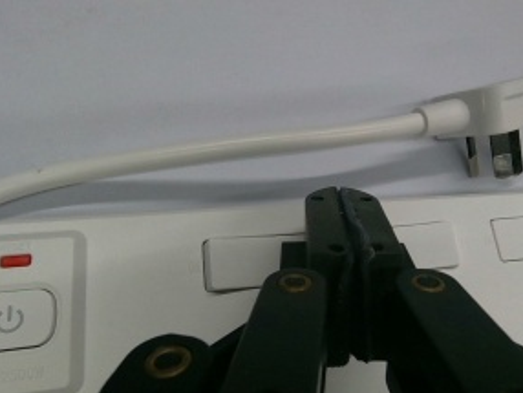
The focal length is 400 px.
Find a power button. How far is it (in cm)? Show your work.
Position in the image: (10, 317)
Opposite edges: (7, 293), (12, 348)
Apparent size = sqrt((12 - 7)**2 + (348 - 293)**2) = 55 px
Real size ~ 1.2 cm
Distance from the camera = focal length * real size / apparent size = 400 * 1.2 / 55 = 8.7 cm
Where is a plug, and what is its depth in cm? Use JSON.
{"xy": [505, 105], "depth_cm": 12.7}
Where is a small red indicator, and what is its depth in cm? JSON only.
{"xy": [13, 260], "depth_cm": 9.4}
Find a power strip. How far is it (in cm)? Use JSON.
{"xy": [59, 289], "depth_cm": 9.4}
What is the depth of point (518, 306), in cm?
11.8
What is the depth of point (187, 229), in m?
0.11
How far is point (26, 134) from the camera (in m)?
0.13
